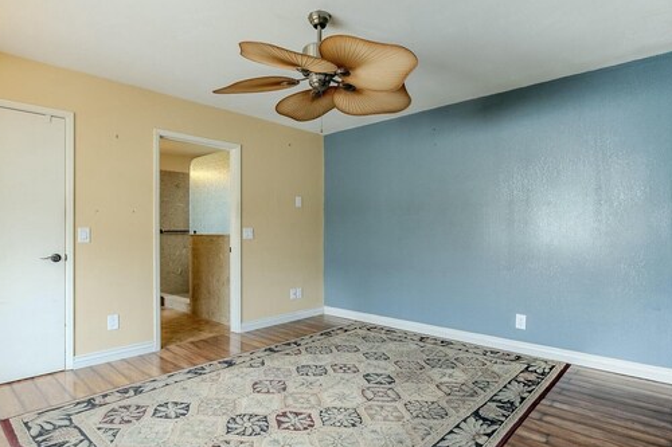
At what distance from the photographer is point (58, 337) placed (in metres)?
3.06

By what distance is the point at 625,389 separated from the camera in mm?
2630

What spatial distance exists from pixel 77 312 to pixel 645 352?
4.46m

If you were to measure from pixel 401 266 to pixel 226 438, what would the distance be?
9.00 feet

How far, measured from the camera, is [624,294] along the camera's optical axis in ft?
9.62

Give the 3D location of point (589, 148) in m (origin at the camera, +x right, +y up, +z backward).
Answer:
(2.08, 0.61, -3.11)

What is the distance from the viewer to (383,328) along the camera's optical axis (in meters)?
4.33

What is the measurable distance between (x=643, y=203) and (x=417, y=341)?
87.7 inches

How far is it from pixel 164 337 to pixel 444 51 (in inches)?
149

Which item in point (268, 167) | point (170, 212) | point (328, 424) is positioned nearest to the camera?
point (328, 424)

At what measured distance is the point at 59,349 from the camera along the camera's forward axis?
3066 mm

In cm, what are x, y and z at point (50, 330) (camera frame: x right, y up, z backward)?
(-223, -84, -303)

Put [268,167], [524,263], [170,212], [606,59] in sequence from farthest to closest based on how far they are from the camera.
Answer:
[170,212]
[268,167]
[524,263]
[606,59]

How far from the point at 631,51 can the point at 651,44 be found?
120 mm

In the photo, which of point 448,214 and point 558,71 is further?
point 448,214

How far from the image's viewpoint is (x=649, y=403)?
2.42 meters

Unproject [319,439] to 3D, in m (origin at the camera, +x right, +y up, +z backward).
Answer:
(-0.09, -1.15, -2.02)

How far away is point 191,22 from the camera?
95.9 inches

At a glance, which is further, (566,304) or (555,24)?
(566,304)

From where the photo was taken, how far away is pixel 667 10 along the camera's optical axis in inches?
88.2

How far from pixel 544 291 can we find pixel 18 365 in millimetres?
4262

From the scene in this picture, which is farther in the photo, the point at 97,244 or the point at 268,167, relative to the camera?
the point at 268,167

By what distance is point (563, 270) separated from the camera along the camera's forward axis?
3.23 meters
